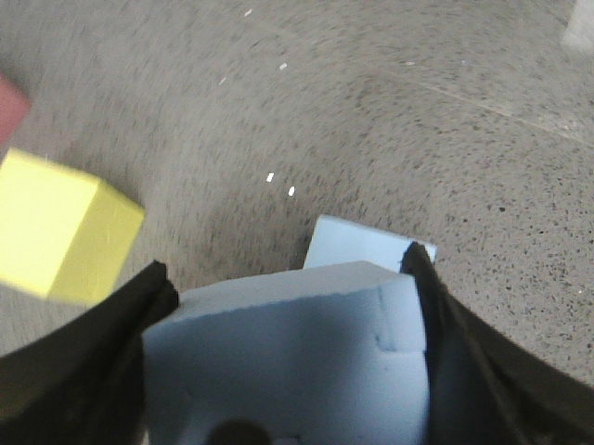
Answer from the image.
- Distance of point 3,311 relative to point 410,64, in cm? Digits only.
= 31.2
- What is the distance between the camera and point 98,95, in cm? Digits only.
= 33.5
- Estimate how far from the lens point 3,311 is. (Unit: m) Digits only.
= 0.290
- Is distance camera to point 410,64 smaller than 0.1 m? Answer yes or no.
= No.
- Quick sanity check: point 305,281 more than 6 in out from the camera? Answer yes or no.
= No.
